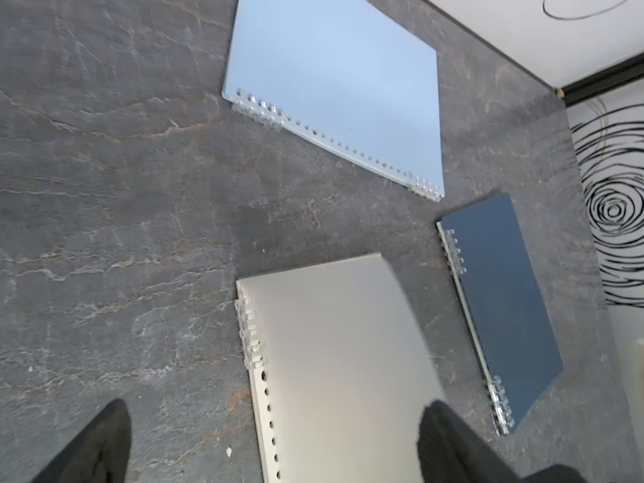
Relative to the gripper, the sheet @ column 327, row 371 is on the right.
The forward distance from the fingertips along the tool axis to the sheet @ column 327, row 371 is 14.4 cm.
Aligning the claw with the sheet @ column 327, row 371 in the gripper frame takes 3.7 cm to the right and 15.8 cm down.
